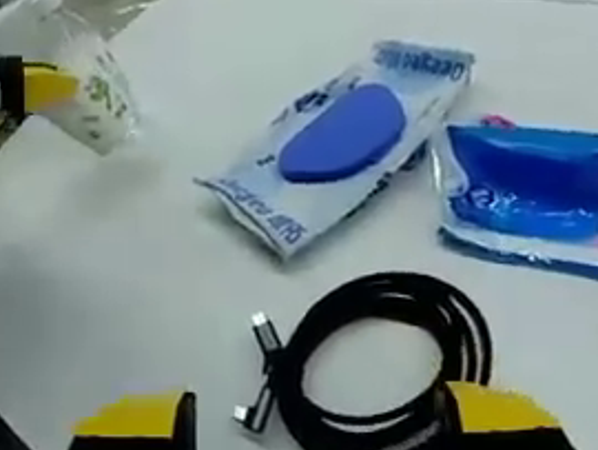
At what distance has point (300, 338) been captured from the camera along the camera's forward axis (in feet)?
0.799

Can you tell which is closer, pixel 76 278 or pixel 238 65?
pixel 76 278

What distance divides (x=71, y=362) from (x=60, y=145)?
0.321m

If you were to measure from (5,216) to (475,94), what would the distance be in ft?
1.615

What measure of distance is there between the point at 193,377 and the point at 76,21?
0.350 m

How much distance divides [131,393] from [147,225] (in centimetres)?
14.4

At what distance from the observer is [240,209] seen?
0.315 meters

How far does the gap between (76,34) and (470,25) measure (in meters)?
0.382

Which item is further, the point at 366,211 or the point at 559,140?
the point at 366,211

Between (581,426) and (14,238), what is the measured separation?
19.39 inches

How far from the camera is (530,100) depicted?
12.39 inches

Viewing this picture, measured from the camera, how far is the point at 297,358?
0.237 m

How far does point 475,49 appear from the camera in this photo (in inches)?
14.87

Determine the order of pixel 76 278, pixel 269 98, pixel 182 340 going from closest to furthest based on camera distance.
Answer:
pixel 182 340
pixel 76 278
pixel 269 98

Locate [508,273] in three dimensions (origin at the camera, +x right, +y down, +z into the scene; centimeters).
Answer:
(11.3, 2.8, 23.7)

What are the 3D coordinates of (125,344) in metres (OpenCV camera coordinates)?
(-0.115, 0.080, 0.289)

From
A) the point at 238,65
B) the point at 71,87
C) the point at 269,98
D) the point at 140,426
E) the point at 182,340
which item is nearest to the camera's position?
the point at 140,426

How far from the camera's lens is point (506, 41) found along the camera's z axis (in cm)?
37.3

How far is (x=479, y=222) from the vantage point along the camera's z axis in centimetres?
25.5

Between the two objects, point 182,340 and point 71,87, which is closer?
point 182,340

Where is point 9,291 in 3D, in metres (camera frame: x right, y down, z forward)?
(-0.263, 0.064, 0.366)

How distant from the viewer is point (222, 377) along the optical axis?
0.252 metres

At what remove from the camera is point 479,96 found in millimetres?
335
